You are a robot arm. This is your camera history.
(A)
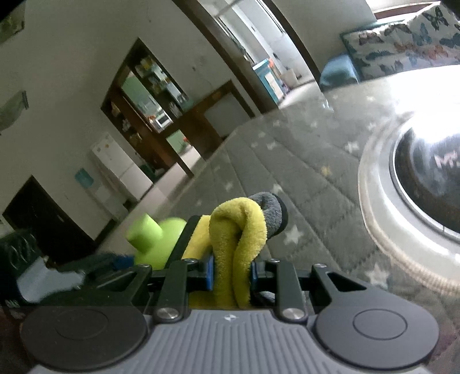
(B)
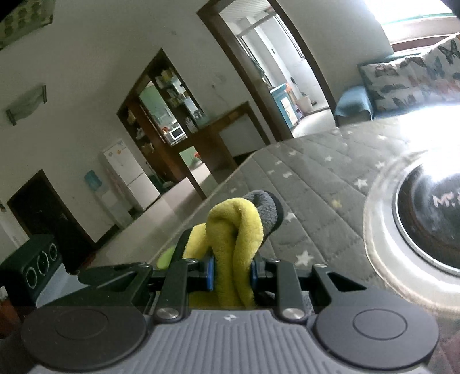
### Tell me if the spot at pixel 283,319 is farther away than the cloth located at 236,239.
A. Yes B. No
B

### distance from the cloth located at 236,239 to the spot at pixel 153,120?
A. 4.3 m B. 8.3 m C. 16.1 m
A

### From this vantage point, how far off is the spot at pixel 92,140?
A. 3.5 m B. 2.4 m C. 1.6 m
A

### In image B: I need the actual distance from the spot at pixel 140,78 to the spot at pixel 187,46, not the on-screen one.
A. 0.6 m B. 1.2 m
B

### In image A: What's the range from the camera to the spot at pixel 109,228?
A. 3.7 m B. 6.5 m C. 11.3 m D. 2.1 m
A

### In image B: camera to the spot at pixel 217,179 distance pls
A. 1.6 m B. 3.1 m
B

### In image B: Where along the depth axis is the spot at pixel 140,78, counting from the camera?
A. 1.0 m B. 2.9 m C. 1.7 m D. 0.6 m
B

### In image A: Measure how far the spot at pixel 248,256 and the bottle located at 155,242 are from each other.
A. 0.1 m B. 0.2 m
A

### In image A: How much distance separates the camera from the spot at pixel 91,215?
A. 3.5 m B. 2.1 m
A

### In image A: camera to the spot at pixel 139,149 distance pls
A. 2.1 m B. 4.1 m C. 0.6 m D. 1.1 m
B

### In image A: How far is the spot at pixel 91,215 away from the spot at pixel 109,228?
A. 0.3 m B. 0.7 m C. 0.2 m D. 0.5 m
D

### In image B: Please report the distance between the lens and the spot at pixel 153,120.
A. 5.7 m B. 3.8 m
B

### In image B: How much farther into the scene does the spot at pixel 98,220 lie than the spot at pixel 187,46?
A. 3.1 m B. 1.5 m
B

